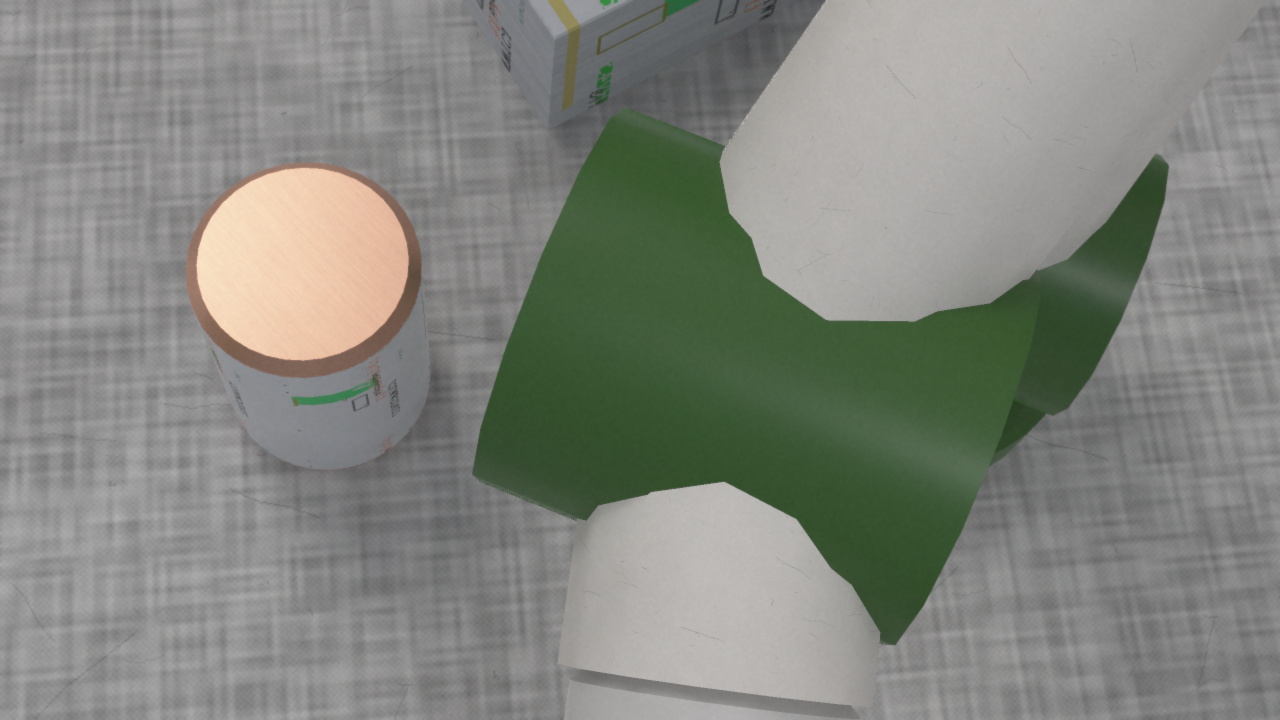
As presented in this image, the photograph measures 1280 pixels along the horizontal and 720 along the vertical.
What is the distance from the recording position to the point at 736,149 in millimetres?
376

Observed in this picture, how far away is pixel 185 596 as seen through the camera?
2.048 feet

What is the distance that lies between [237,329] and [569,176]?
18.9 cm

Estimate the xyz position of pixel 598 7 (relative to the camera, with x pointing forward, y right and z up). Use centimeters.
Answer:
(63.9, -1.5, 12.8)

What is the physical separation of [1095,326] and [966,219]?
20.5cm

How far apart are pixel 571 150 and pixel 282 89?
0.384ft

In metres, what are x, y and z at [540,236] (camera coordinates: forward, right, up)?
(0.684, -0.039, 0.048)

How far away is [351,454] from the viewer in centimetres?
62.7

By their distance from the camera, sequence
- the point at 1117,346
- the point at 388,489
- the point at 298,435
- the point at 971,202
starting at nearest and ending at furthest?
the point at 971,202, the point at 298,435, the point at 388,489, the point at 1117,346

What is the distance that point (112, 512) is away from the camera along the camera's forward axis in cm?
63.2

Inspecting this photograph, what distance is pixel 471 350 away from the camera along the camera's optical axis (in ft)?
2.18

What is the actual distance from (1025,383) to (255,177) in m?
0.26

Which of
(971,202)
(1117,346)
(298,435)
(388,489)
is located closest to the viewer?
(971,202)

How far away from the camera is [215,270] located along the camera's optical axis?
0.55 meters

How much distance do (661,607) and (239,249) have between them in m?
0.25

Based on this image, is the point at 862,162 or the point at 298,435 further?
the point at 298,435

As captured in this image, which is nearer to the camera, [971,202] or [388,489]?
[971,202]

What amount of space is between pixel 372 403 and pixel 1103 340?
0.24m

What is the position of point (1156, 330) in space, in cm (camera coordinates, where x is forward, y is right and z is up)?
(69.3, 20.4, 1.2)

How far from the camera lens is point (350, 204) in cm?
56.2

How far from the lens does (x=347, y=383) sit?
55.9 centimetres

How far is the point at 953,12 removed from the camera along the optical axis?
1.119 ft

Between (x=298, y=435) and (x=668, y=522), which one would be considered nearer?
(x=668, y=522)
